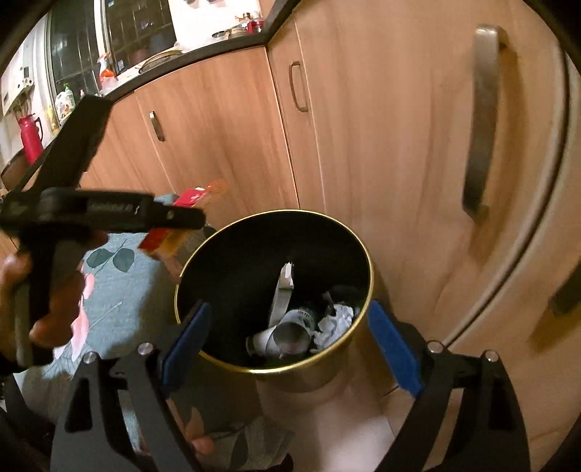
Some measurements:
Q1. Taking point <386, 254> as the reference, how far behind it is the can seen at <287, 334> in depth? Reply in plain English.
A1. Approximately 10.7 centimeters.

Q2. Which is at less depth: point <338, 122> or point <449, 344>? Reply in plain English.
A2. Point <449, 344> is closer to the camera.

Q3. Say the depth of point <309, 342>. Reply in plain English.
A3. It's roughly 33.3 centimeters from the lens.

